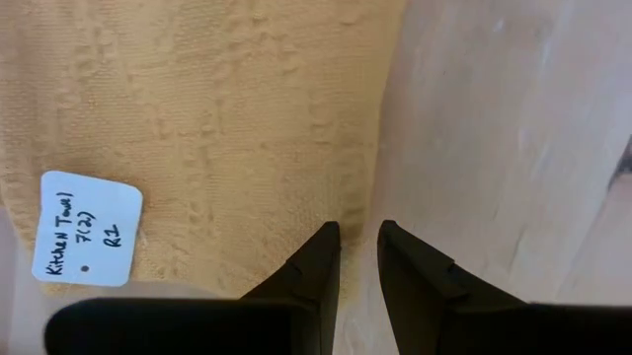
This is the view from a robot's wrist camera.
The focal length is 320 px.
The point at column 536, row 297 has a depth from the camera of 148mm.
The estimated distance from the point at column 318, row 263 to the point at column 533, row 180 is 118mm.
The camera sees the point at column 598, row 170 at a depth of 137mm.
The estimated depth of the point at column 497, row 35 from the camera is 129mm.
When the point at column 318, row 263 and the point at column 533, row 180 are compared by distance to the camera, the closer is the point at column 318, row 263.
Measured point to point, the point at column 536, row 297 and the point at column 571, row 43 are 112mm apart.
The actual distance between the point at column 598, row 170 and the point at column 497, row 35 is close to 74mm.
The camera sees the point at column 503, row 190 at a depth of 141mm.
